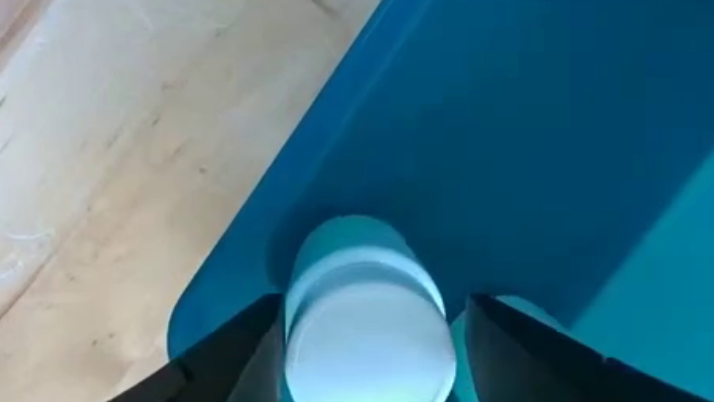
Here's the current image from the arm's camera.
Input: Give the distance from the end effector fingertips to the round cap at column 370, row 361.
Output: around 0.014 m
